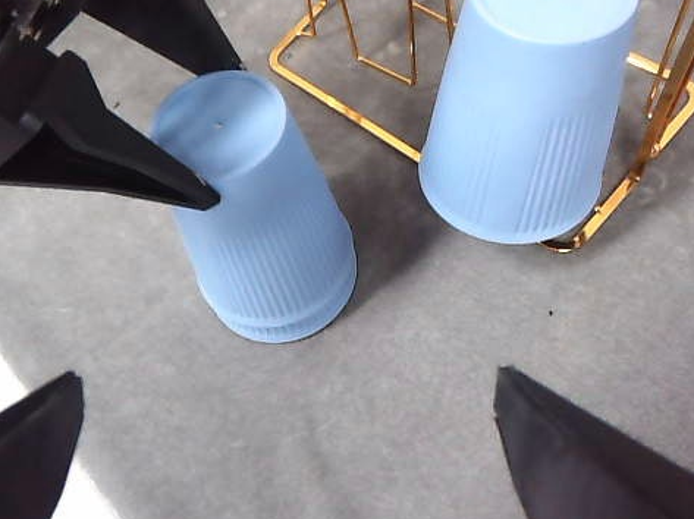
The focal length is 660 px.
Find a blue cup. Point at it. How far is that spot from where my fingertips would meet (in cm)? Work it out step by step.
Where the fingertips would meet: pixel (294, 391), depth ~ 12.3 cm
Blue cup: pixel (272, 252), depth ~ 27.8 cm
Ahead = object depth - fingertip depth = 27.8 - 12.3 = 15.5 cm
Right of the fingertips ~ -0.8 cm
Down from the fingertips ~ -2.1 cm
Distance = sqrt(ahead**2 + right**2 + down**2) = sqrt(15.5**2 + (-0.8)**2 + (-2.1)**2) = 15.7 cm
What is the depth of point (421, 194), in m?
0.37
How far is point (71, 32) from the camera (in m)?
0.49
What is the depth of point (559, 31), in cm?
20.5
